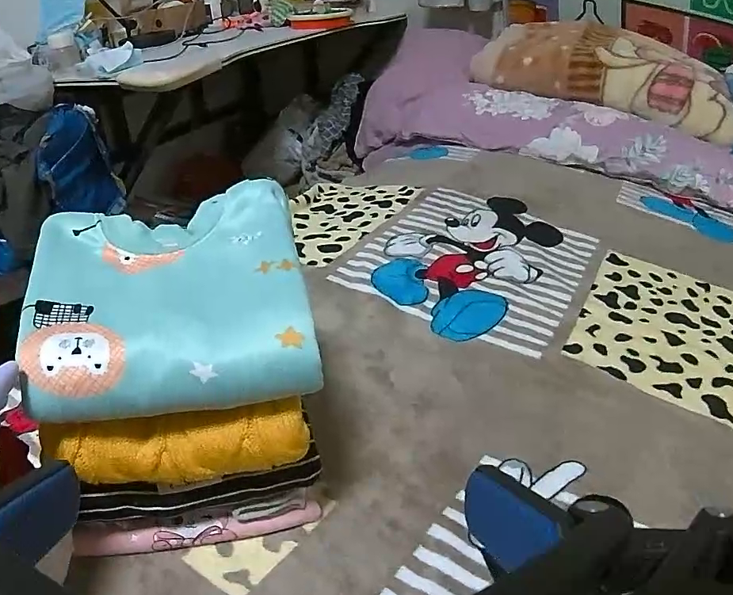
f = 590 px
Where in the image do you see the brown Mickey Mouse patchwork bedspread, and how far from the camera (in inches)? (439, 428), 22.0 inches
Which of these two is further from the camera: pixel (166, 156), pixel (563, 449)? pixel (166, 156)
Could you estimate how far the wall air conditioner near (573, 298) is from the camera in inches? not in the image
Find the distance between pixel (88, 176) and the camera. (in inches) 43.9 inches
